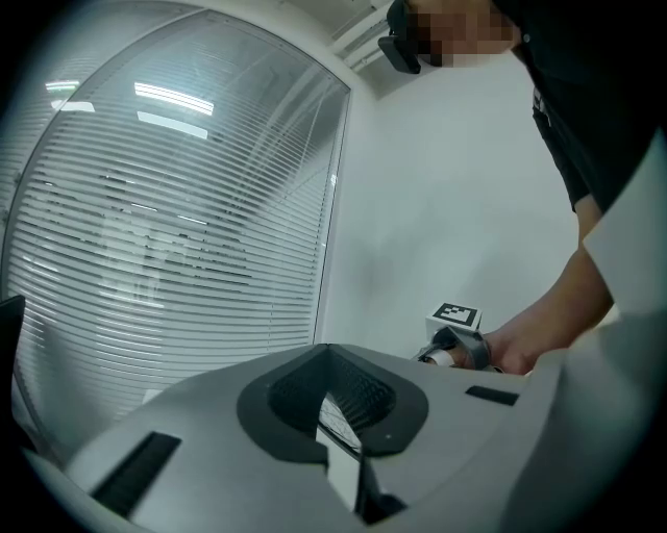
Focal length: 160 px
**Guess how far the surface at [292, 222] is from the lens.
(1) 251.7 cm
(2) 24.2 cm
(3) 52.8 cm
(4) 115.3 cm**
3

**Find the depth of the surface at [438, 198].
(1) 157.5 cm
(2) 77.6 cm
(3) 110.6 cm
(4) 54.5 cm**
4

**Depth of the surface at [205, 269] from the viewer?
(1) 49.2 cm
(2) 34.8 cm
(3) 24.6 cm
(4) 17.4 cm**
2

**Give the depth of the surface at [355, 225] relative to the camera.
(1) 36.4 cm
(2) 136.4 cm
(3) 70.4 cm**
3

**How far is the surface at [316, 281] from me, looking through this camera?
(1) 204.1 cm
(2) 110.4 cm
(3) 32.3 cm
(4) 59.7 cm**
4

